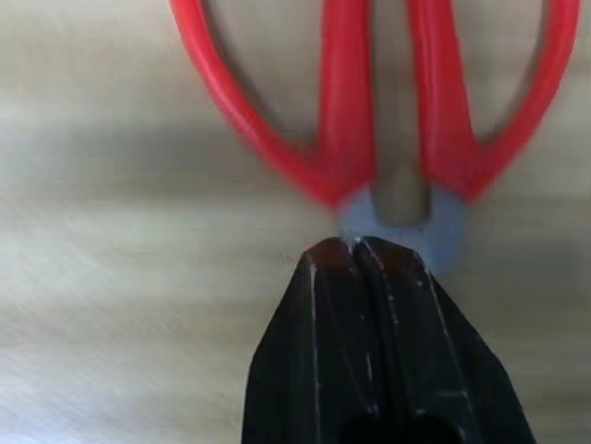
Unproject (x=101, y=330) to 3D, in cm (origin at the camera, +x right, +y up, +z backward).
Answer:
(-3.9, -2.2, -11.8)

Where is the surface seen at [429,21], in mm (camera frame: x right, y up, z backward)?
(28, 42, -122)

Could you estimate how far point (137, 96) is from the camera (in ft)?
0.39

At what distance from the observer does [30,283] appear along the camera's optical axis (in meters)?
0.12

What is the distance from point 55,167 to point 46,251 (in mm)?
17

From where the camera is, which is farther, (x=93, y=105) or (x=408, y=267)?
(x=93, y=105)

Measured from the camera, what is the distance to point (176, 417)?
12.1 centimetres

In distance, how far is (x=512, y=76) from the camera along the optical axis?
13.0 centimetres

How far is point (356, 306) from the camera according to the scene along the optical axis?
0.250ft

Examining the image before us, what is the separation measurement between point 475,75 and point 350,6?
0.03 meters

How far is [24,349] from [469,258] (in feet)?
0.31

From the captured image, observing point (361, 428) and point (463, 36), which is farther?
point (463, 36)

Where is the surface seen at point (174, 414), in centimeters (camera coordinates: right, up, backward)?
(-2.5, -3.9, -12.1)

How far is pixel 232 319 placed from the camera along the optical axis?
12.2cm

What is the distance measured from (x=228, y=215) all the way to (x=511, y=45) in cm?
7.4

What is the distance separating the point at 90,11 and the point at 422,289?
3.48 inches

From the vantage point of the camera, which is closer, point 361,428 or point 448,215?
point 361,428

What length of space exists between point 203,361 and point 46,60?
69mm

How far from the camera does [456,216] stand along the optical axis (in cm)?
12.5

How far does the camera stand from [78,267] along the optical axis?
4.62 inches

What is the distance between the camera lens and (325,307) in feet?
0.25
